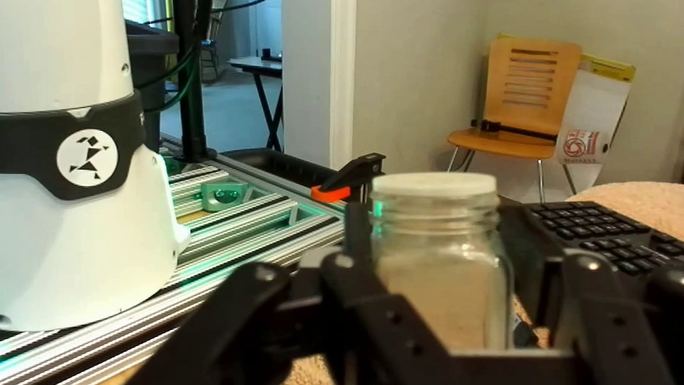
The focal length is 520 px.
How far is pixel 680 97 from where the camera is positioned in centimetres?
212.0

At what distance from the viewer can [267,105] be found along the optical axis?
255.6 centimetres

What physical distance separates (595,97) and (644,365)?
7.861ft

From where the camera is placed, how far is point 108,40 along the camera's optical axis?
0.328 metres

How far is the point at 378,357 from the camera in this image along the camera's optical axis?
0.087 meters

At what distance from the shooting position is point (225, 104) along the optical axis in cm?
392.7

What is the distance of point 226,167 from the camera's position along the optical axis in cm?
64.9

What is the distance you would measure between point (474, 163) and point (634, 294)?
2630 millimetres

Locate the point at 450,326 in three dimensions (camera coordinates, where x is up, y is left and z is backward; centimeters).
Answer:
(-3.9, -3.2, -15.4)

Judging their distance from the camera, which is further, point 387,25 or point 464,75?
point 464,75

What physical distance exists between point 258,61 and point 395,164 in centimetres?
78.8

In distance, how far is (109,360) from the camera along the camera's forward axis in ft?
1.078

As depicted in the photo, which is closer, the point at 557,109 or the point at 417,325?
the point at 417,325

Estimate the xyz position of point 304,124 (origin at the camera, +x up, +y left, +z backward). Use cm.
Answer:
(26.8, 14.8, -203.8)

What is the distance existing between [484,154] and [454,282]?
255.6cm

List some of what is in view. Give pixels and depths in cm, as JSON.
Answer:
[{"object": "jar", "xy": [440, 284], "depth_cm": 15.3}]

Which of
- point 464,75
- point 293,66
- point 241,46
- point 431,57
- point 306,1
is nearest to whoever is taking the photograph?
point 306,1

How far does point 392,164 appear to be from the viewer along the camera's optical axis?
2281 millimetres
